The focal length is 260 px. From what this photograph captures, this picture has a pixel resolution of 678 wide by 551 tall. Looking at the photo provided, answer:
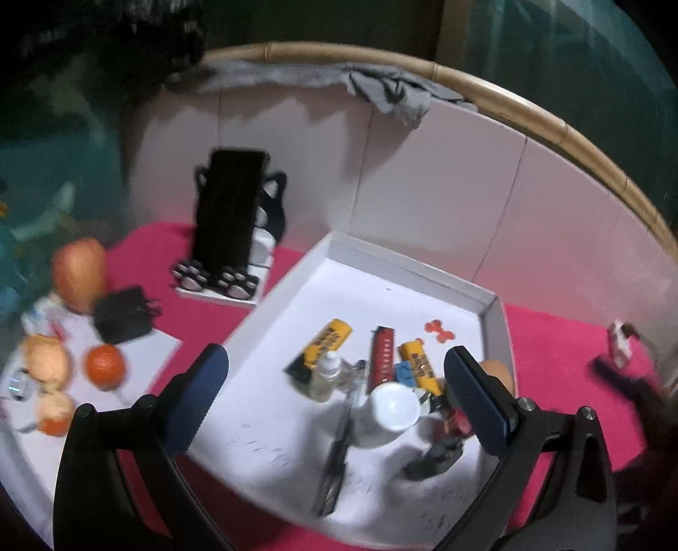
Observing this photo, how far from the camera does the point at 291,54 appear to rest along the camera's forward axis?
0.765 ft

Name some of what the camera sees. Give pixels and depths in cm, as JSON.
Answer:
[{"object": "dropper bottle", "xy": [329, 373], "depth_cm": 17.7}, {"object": "black charger", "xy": [123, 316], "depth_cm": 18.3}, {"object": "black phone", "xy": [229, 212], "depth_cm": 26.2}, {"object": "white cup", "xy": [392, 409], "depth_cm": 14.7}, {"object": "pen", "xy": [339, 449], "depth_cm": 16.6}, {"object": "red tube", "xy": [382, 356], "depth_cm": 23.6}]

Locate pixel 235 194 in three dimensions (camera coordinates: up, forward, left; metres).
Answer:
(0.091, 0.261, 0.109)

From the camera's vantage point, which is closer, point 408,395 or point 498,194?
point 408,395

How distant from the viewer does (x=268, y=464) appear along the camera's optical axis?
0.15 metres

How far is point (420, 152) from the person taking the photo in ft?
0.89

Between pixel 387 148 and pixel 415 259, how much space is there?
6.05 inches

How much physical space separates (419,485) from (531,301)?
0.35m

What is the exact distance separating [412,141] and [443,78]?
10.3cm

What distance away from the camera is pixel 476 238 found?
12.45 inches

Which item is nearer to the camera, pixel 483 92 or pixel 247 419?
pixel 247 419

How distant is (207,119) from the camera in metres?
0.27

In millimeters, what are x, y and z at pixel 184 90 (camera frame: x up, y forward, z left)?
(257, 245, 208)

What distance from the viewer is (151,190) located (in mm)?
340

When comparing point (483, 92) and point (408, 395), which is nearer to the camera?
point (408, 395)

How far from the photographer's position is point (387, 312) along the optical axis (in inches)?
11.93

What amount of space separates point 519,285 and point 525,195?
5.81 inches

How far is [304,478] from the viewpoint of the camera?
14.8 cm
